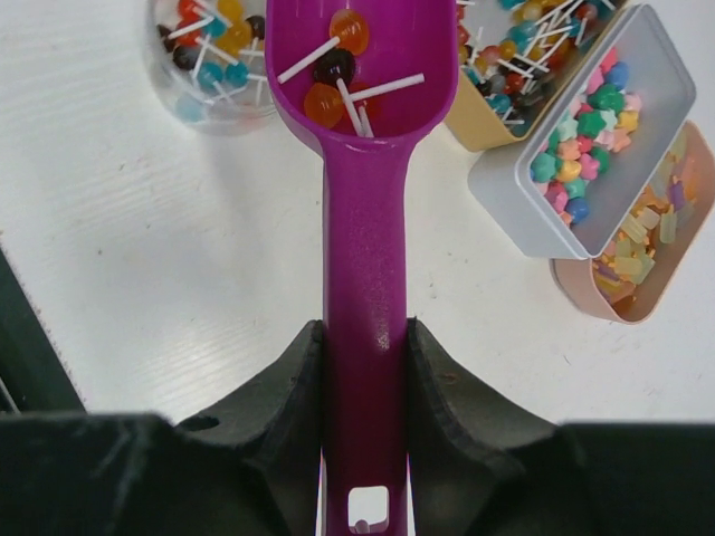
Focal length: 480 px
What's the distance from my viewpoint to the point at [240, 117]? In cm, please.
29.9 cm
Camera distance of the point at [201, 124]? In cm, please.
29.1 cm
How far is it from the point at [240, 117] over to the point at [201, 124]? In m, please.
0.024 m
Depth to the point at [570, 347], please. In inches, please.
16.9 in
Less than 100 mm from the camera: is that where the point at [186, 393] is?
No
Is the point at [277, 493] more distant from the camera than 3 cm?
Yes
